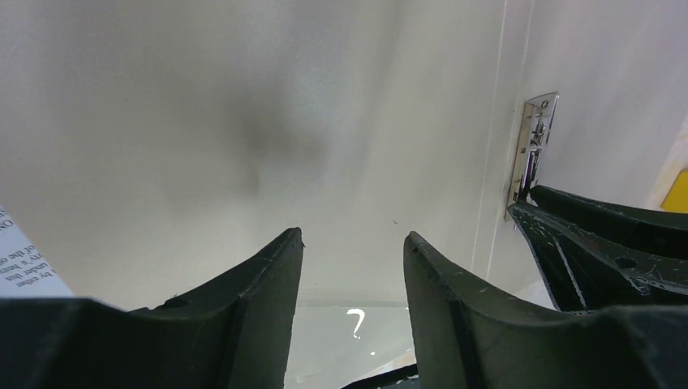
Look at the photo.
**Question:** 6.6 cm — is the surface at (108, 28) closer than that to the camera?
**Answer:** no

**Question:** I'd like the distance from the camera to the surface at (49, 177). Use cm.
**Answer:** Roughly 12.7 cm.

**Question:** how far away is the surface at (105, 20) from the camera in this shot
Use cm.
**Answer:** Estimated at 11.4 cm.

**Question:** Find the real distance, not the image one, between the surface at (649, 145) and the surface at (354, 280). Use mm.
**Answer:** About 328 mm, straight-line.

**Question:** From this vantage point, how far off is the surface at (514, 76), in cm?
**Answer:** 21.3 cm or so.

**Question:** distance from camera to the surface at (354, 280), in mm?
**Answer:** Roughly 233 mm from the viewpoint.

